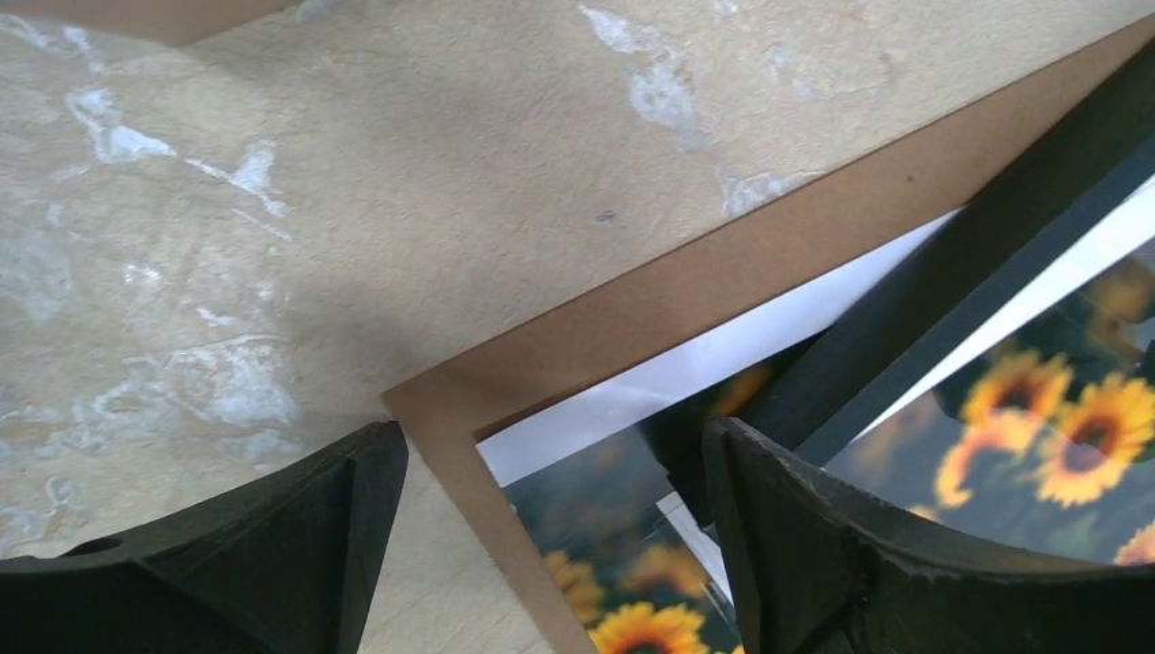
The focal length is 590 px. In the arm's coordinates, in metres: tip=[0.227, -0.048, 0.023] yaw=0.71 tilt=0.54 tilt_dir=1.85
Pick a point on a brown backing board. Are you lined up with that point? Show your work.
Brown backing board: at (915, 177)
Going straight down, the gripper lands at: (546, 409)
Offset right in the picture ≈ 0.105 m
Offset up in the picture ≈ 0.060 m
Picture right, in the arm's axes = (cos(yaw), sin(yaw)) = (cos(0.71), sin(0.71)) = (0.758, 0.652)
Picture up, in the arm's axes = (-sin(yaw), cos(yaw)) = (-0.652, 0.758)
Move = offset right × picture right + offset up × picture up = 0.105 × (0.758, 0.652) + 0.060 × (-0.652, 0.758) = (0.040, 0.114) m
New position = tip + move = (0.227, -0.048) + (0.040, 0.114) = (0.267, 0.066) m
Length of the move = √(0.040² + 0.114²) = 0.121 m
Lined up (within 0.02 m)? 0.121 ≥ 0.02, so no
